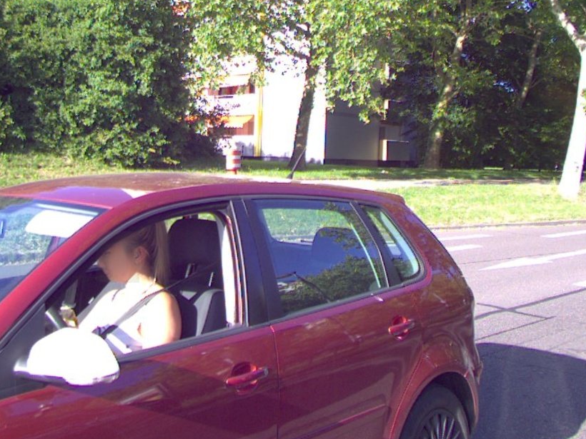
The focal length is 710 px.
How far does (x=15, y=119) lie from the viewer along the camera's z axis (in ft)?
67.8

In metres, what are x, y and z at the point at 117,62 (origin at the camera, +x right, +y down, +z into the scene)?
(-5.59, -4.82, 21.83)

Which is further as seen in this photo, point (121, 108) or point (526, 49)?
point (526, 49)

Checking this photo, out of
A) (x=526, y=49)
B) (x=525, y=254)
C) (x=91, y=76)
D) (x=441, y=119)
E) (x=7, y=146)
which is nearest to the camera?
(x=525, y=254)

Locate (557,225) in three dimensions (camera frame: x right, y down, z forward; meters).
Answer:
(6.13, 0.10, 18.17)

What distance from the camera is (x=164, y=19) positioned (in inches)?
914

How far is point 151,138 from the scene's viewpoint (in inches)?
870

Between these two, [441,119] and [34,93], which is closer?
[34,93]

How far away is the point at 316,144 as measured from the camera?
4603 cm

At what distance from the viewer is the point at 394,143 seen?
51.6m

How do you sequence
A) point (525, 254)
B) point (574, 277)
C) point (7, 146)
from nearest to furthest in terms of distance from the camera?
1. point (574, 277)
2. point (525, 254)
3. point (7, 146)

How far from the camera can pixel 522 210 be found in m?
19.7

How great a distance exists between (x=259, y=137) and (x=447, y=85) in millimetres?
15008

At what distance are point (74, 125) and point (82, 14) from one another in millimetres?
3943

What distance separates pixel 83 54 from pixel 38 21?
6.23 feet

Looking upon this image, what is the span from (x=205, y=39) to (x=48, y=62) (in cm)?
495

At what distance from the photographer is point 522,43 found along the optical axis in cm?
4345

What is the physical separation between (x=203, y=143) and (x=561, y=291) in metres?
18.9

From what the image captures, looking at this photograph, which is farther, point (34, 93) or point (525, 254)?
point (34, 93)

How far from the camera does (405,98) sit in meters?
45.0

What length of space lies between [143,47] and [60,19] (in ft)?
9.33

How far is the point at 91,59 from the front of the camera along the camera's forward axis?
21.1 m

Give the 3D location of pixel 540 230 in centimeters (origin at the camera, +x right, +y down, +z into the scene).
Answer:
(536, 19, 1695)
